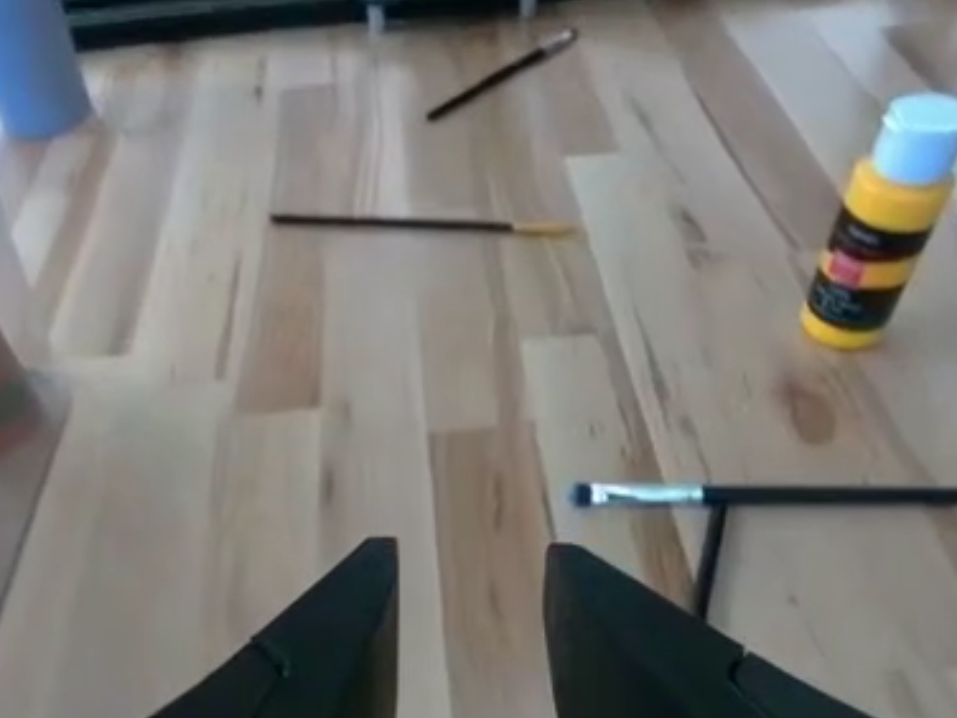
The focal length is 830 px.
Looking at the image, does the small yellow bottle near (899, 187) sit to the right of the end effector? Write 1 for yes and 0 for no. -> 1
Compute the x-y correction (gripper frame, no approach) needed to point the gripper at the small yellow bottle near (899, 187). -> right 16.7 cm / up 4.4 cm
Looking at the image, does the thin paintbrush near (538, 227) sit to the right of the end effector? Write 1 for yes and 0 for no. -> 1
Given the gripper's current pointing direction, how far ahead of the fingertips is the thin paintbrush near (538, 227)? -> about 33.6 cm
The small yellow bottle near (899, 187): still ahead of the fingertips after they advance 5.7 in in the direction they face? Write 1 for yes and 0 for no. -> 1
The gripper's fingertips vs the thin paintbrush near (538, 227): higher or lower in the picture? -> lower
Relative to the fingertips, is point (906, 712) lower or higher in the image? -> lower
